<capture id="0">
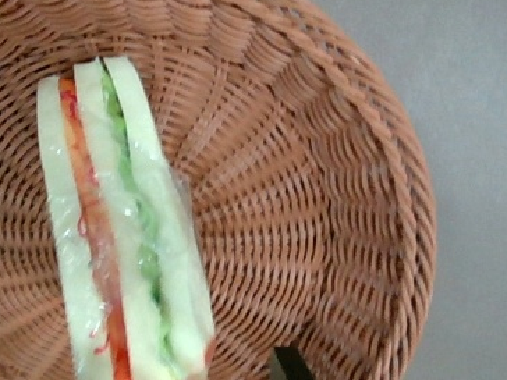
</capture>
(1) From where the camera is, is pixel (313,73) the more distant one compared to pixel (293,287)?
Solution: no
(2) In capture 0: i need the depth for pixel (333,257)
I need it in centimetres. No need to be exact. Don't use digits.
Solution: thirty centimetres
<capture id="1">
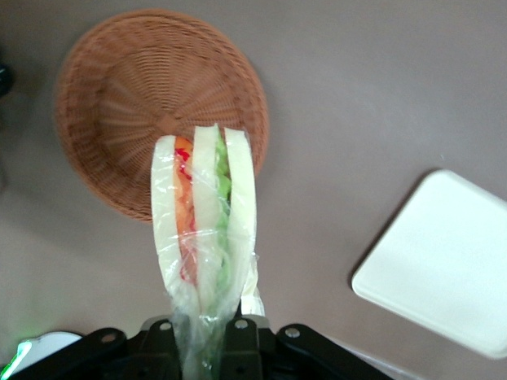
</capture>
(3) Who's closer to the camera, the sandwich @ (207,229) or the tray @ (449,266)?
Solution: the sandwich
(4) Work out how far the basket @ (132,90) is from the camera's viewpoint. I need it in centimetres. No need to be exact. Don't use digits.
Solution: forty-six centimetres
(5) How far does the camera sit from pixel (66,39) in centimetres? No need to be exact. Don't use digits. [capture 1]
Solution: forty-five centimetres
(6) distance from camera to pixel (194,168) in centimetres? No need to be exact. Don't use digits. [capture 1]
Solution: fourteen centimetres
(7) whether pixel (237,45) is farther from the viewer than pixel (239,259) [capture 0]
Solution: no
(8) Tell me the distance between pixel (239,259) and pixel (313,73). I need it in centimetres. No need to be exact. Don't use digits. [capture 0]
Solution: eleven centimetres
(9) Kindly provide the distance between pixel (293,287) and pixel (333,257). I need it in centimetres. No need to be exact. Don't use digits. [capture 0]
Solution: three centimetres
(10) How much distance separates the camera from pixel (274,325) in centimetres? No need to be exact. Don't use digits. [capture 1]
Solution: sixty-two centimetres
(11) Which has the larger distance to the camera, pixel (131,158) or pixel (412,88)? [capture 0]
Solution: pixel (412,88)
